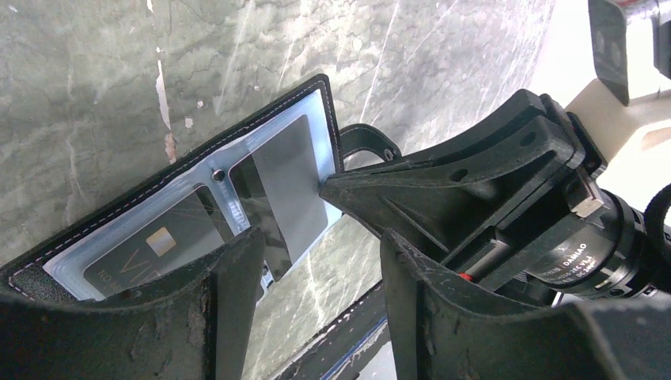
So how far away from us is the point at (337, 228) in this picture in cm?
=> 25.4 centimetres
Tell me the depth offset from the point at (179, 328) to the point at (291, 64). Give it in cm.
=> 10.1 centimetres
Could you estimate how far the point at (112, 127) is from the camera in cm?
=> 11.9 centimetres
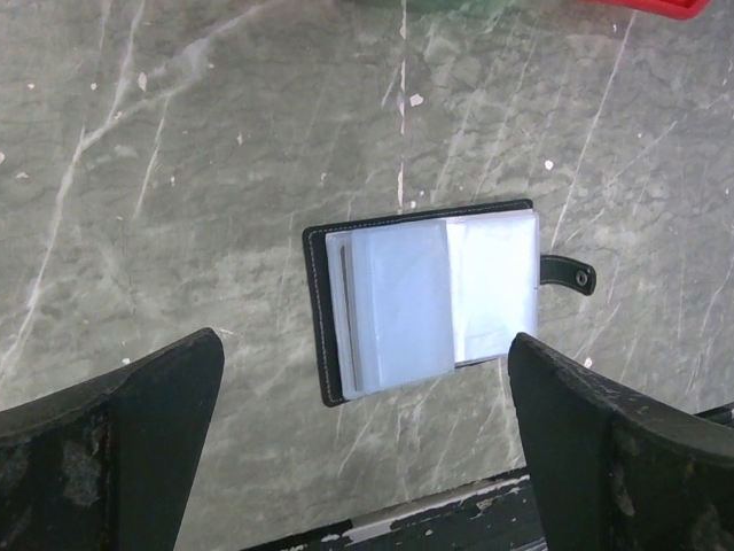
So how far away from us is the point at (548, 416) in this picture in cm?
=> 11.0 centimetres
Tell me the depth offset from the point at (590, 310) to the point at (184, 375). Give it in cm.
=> -25.7 centimetres
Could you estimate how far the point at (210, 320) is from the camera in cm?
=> 25.6 centimetres
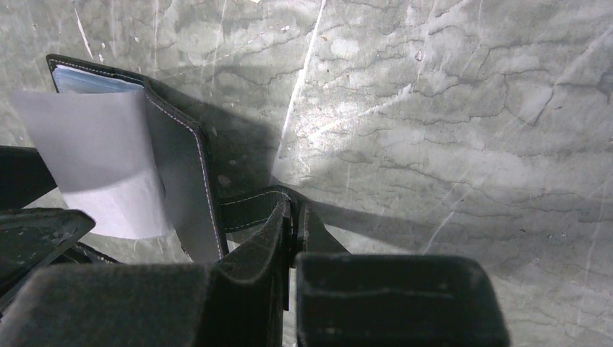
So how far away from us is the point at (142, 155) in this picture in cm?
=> 17.6 centimetres
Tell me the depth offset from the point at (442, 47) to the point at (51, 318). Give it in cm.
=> -6.4 centimetres
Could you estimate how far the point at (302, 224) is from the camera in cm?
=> 11.5 centimetres
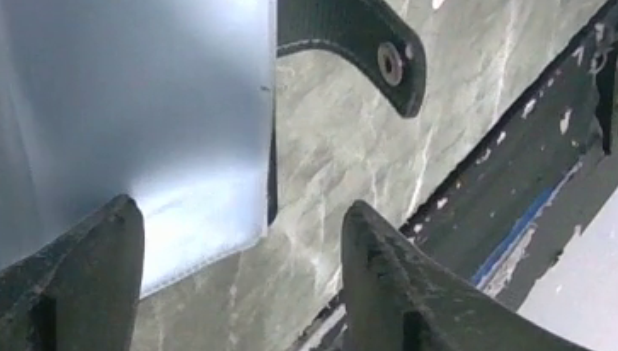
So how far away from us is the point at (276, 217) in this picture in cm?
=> 20.5 centimetres
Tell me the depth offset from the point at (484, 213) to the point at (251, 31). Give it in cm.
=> -15.0 centimetres
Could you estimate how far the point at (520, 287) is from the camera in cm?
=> 35.3 centimetres
